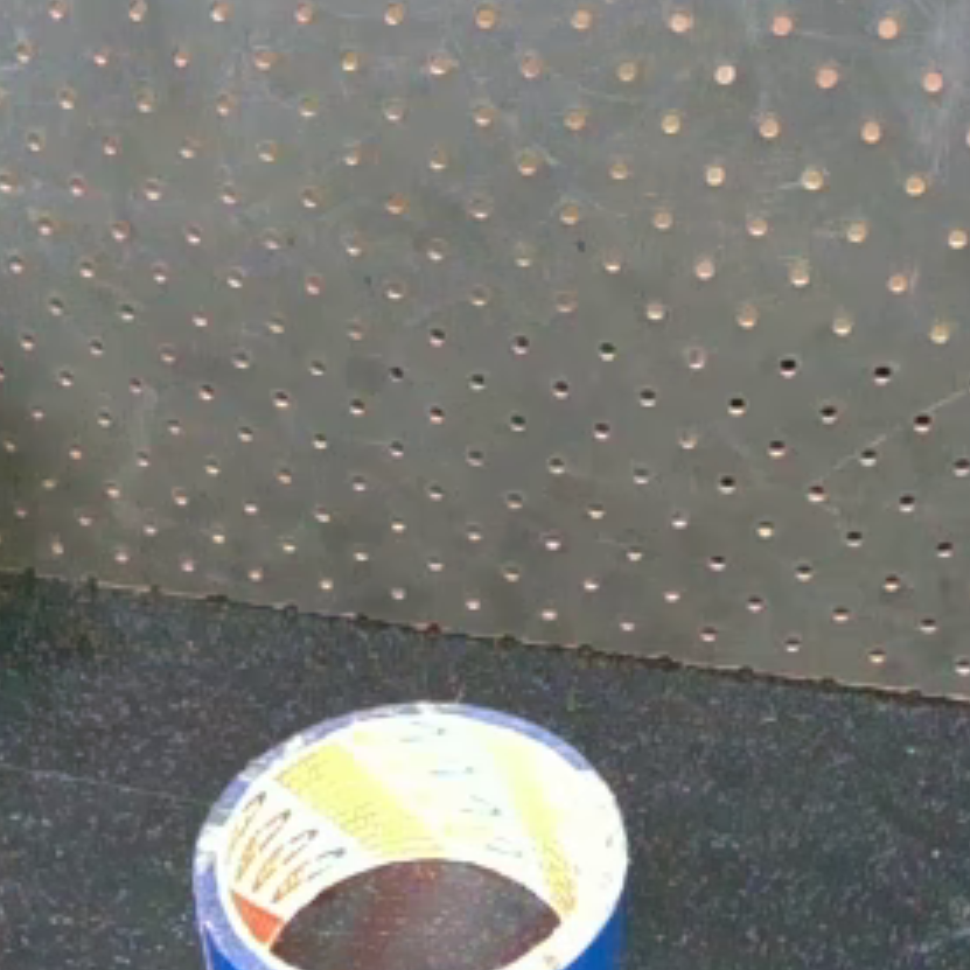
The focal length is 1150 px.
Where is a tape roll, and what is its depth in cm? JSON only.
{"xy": [414, 845], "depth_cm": 29.8}
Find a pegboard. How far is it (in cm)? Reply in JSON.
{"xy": [898, 302], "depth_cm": 30.9}
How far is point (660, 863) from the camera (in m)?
0.302
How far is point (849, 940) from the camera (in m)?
0.280
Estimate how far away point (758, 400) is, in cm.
33.1
